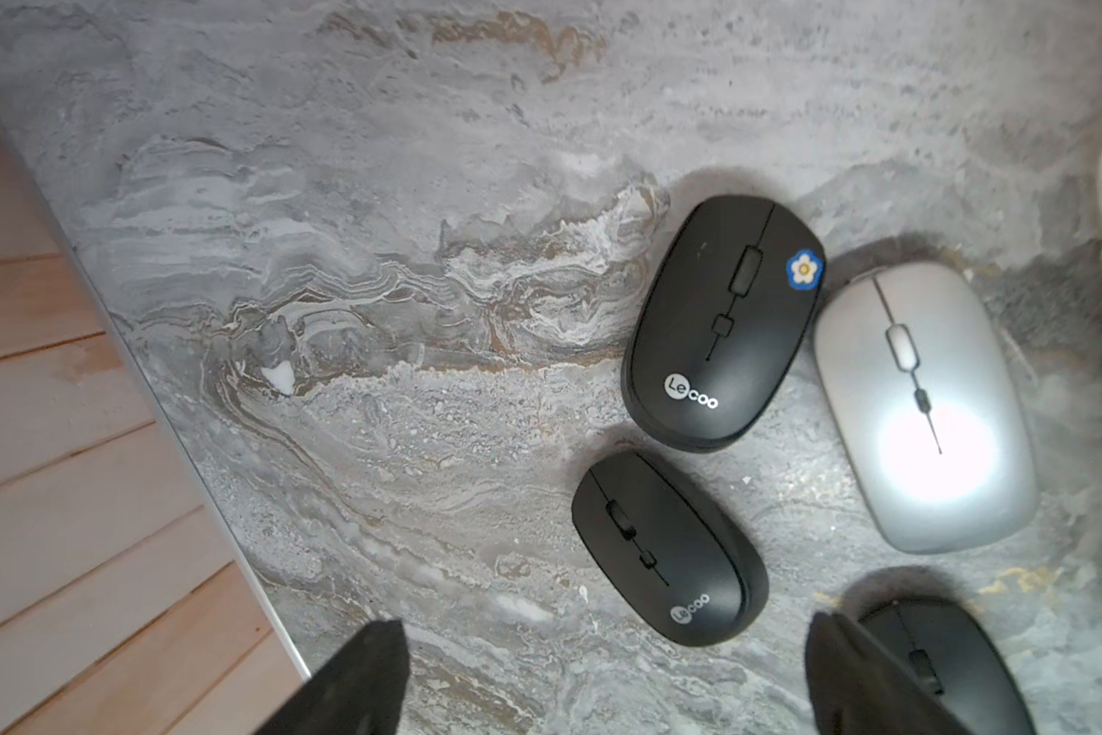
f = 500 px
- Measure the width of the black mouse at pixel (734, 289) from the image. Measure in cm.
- 5.7 cm or so.
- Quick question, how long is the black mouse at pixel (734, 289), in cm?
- Looks like 9.4 cm.
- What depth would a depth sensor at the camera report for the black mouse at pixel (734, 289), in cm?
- It's about 17.8 cm away.
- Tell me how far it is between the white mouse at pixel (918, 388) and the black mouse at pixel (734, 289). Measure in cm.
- Around 7.1 cm, point to point.
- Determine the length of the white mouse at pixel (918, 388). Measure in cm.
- Around 10.7 cm, longest side.
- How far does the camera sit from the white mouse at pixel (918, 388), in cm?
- The white mouse at pixel (918, 388) sits about 17.4 cm away.
